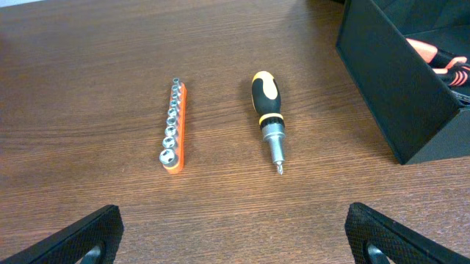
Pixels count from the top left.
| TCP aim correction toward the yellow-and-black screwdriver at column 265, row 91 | Right 3.2 cm, up 0.1 cm |
